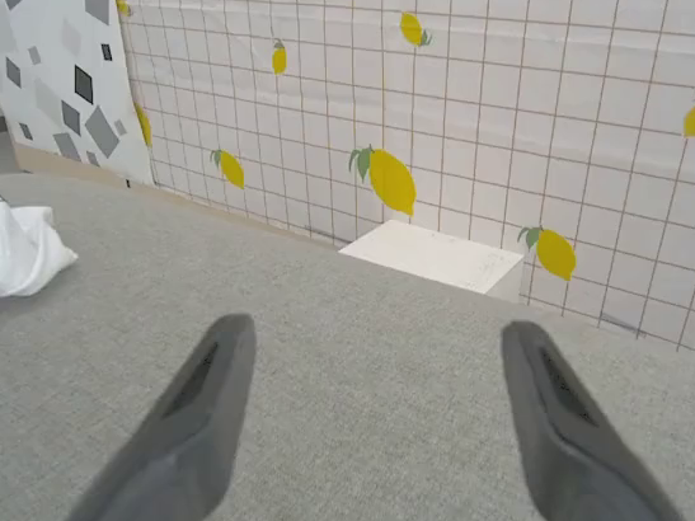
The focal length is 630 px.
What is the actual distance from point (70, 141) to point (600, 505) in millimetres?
1530

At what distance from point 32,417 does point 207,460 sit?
0.184m

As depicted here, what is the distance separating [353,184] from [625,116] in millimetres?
415

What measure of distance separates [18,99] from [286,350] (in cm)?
146.5

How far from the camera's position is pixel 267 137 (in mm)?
1057

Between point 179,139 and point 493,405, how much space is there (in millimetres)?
1057

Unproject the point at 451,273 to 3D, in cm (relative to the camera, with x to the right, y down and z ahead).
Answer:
(13.5, 1.7, 80.3)

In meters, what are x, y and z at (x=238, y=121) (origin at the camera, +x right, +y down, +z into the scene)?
(-0.186, -0.238, 1.080)

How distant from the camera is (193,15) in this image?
41.07 inches

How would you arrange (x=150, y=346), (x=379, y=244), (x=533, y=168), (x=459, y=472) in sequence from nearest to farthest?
1. (x=459, y=472)
2. (x=150, y=346)
3. (x=533, y=168)
4. (x=379, y=244)

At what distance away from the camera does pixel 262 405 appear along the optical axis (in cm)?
24.7

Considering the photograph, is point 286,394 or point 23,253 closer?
point 286,394

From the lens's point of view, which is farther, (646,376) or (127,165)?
(127,165)

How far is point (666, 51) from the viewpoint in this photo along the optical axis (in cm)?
66.0

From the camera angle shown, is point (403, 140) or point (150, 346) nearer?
point (150, 346)

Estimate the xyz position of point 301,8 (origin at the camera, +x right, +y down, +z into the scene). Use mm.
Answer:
(-65, -365, 913)

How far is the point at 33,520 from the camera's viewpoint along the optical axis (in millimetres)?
198

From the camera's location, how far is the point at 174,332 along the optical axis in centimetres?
29.5

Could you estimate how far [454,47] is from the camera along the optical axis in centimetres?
80.0

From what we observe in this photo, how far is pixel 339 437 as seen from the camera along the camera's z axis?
0.230 meters

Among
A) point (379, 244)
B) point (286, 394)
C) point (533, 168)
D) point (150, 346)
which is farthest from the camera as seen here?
point (379, 244)

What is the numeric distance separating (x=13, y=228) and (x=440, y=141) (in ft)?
2.116

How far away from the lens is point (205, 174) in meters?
1.193
